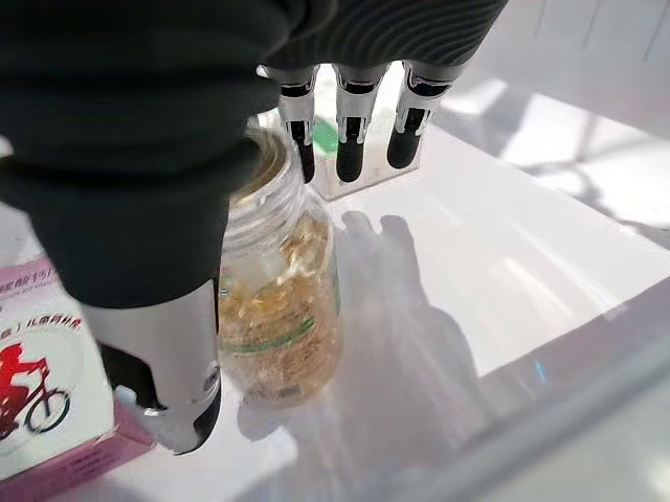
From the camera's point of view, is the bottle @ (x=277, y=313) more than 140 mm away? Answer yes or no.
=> No
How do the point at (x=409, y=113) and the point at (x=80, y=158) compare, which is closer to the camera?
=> The point at (x=80, y=158)
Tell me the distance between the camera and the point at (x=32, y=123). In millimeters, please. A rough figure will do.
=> 38 mm
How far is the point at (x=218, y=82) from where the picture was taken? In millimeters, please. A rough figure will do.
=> 47 mm
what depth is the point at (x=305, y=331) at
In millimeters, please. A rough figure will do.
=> 121 mm
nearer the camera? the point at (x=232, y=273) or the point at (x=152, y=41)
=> The point at (x=152, y=41)
